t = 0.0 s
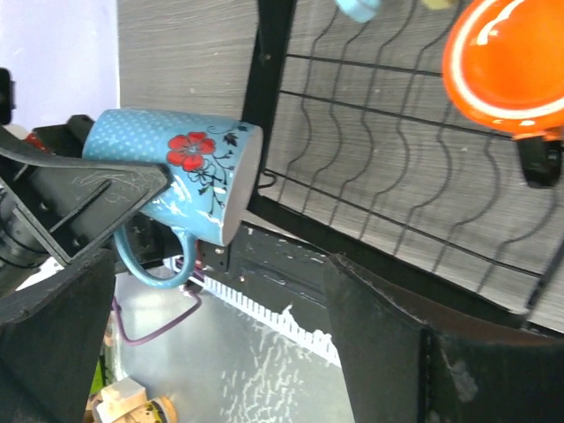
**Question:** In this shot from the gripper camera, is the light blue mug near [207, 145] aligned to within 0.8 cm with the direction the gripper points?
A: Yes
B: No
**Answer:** B

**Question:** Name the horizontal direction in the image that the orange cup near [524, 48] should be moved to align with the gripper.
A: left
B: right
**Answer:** A

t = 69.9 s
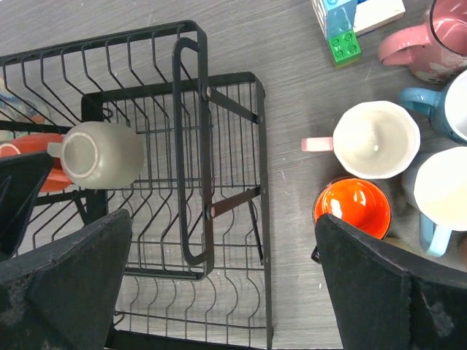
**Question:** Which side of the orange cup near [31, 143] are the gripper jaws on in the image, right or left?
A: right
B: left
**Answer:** A

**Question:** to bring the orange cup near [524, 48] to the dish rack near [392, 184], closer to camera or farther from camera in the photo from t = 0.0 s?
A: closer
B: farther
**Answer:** B

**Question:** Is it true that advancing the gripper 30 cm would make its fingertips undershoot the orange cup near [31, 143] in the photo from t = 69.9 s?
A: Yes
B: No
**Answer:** B

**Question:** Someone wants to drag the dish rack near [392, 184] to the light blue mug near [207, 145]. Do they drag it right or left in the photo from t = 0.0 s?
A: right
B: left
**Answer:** B

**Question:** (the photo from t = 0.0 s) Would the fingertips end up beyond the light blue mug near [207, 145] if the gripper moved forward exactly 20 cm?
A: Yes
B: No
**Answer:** A

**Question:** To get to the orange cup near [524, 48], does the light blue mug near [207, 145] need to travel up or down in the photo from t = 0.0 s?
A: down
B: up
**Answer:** B

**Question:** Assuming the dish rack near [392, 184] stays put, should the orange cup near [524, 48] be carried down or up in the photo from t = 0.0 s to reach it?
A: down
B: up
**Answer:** A

